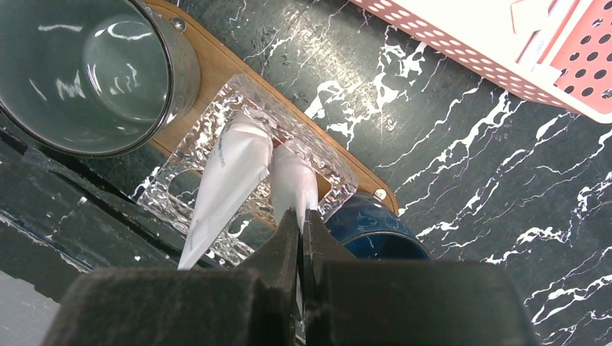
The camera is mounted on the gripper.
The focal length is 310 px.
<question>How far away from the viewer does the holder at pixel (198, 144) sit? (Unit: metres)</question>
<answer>The holder at pixel (198, 144) sits about 0.181 metres away.</answer>
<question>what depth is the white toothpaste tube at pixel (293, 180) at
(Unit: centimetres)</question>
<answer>It's roughly 16.3 centimetres from the lens.</answer>
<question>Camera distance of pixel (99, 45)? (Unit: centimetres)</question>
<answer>Somewhere near 22.1 centimetres.</answer>
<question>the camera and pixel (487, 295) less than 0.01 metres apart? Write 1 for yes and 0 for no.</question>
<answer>0</answer>
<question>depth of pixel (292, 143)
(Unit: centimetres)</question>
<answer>Roughly 18.6 centimetres from the viewpoint.</answer>
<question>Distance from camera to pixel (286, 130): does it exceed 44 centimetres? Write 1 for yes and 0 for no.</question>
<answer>0</answer>
